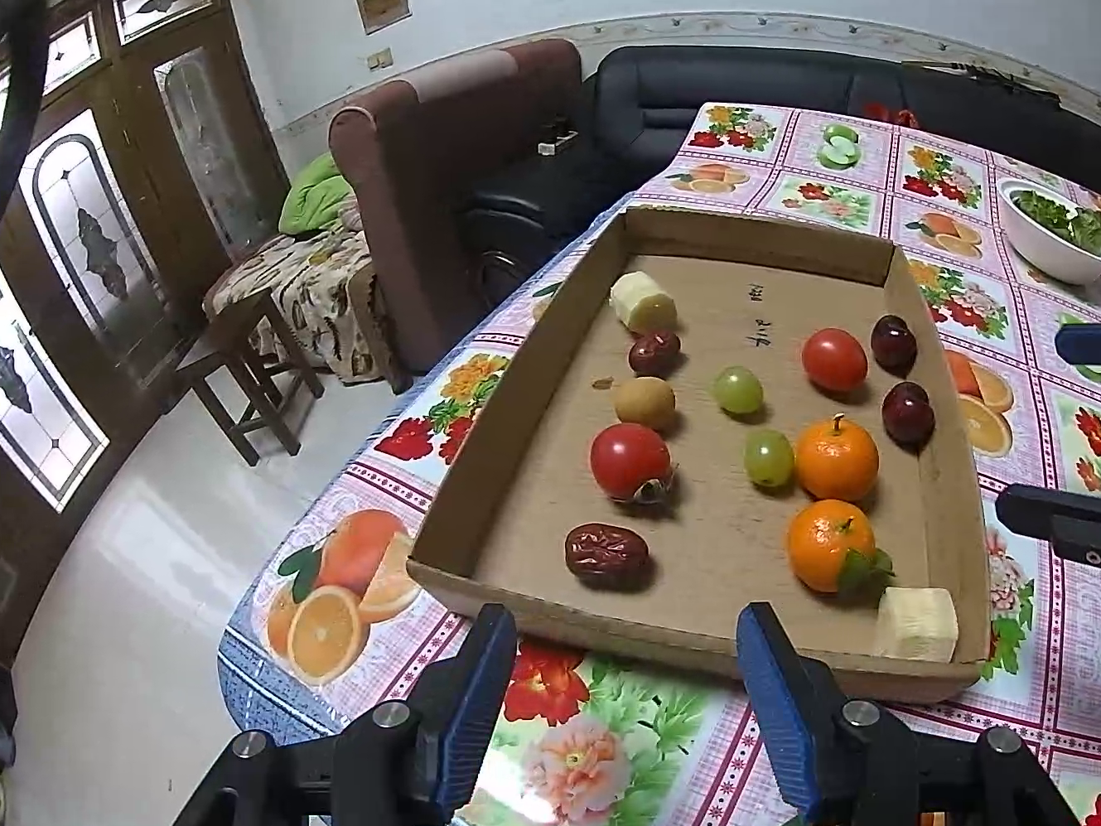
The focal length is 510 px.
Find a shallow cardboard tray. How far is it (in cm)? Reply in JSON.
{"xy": [519, 403], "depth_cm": 24.1}
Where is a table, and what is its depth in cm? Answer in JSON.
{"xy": [618, 760], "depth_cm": 15.5}
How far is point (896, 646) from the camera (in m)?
0.145
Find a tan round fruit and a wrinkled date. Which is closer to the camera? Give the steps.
Tan round fruit: pixel (645, 403), depth ≈ 23.0 cm
Wrinkled date: pixel (607, 555), depth ≈ 18.6 cm
Comparison: 18.6 < 23.0
Answer: wrinkled date
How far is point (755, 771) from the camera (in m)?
0.148
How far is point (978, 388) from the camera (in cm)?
25.1
